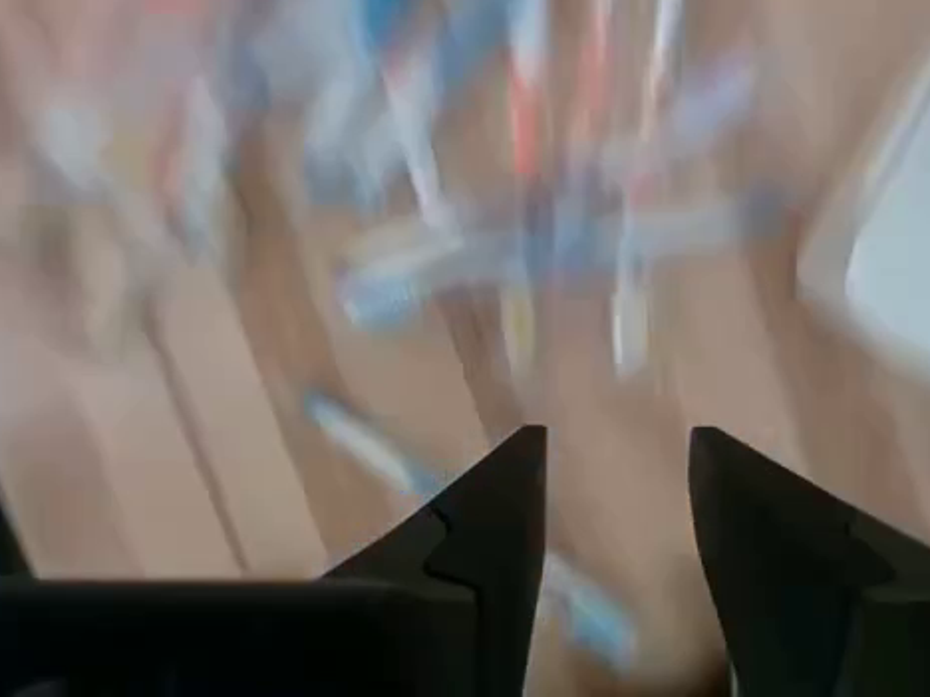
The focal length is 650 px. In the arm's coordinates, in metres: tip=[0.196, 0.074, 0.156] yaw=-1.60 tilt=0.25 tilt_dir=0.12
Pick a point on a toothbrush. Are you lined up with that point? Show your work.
Toothbrush: at (601, 626)
Spot straight below the gripper: (599, 339)
Offset right in the picture ≈ 0.002 m
Offset up in the picture ≈ -0.131 m
Picture right, in the arm's axes = (cos(yaw), sin(yaw)) = (cos(-1.60), sin(-1.60)) = (-0.029, -1.000)
Picture up, in the arm's axes = (-sin(yaw), cos(yaw)) = (1.000, -0.029)
Move = offset right × picture right + offset up × picture up = 0.002 × (-0.029, -1.000) + (-0.131) × (1.000, -0.029) = (-0.131, 0.002) m
Target = tip + move = (0.196, 0.074) + (-0.131, 0.002) = (0.065, 0.076) m
Length of the move = √((-0.131)² + 0.002²) = 0.131 m
Lined up (within 0.02 m)? 0.131 ≥ 0.02, so no
